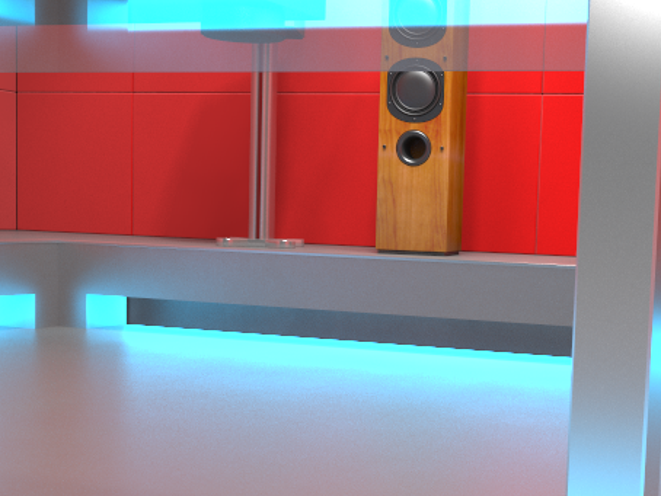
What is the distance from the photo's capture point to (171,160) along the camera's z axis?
4634 mm

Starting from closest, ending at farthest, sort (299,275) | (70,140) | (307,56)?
(307,56), (299,275), (70,140)

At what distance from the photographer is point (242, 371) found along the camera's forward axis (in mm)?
2921

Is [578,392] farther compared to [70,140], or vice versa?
[70,140]

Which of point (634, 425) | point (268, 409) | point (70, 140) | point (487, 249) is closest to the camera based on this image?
point (634, 425)

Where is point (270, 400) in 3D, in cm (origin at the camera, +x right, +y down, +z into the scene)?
(-12, 29, 249)

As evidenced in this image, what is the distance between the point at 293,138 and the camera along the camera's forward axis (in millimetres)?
4418

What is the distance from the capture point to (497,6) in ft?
2.21

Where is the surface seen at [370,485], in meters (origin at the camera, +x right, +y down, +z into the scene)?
(0.05, 0.32, 1.73)

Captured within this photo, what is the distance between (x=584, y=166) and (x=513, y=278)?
2.88 m

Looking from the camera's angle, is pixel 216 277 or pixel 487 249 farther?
pixel 487 249

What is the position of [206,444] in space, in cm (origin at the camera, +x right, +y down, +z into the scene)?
(-19, 30, 201)

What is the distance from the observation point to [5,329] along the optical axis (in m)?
3.75

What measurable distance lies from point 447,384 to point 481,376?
0.62 ft

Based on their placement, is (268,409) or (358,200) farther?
(358,200)

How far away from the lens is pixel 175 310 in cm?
394

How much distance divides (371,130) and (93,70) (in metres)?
3.20

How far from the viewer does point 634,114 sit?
39cm

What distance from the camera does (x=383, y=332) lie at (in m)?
3.63

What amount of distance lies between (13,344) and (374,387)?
3.66 ft

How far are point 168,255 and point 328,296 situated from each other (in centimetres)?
51

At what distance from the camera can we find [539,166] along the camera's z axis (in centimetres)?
403

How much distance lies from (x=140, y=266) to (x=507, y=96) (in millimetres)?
1256
